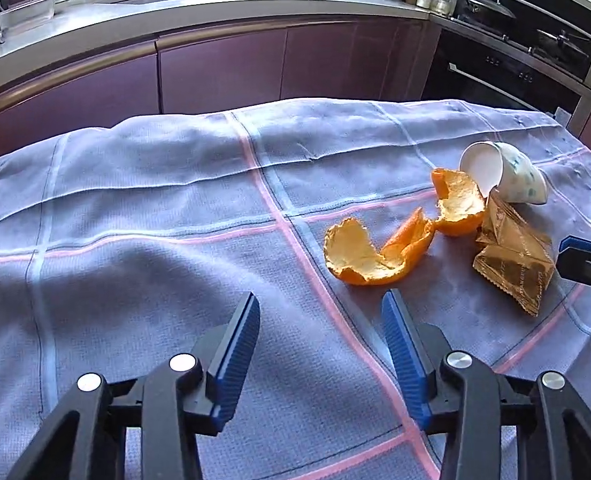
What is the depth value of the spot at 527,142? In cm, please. 38.6
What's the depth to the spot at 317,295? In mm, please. 183
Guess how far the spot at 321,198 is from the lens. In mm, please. 242
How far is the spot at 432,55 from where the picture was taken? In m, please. 1.316
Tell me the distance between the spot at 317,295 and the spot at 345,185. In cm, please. 10.7
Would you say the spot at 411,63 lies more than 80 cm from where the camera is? yes
